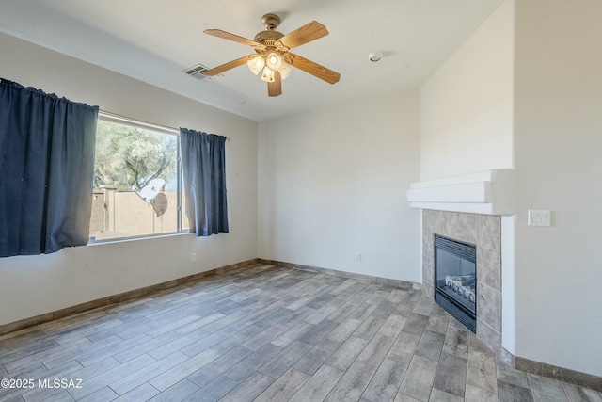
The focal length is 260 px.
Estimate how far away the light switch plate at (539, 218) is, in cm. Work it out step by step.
Edge pixels: (527, 218), (551, 218)
Physical size ≈ 18.0 cm
Size in pixels = 551 - 527 = 24 px
Depth = focal length · physical size / size in pixels = 260 · 18.0 / 24 = 195.0 cm
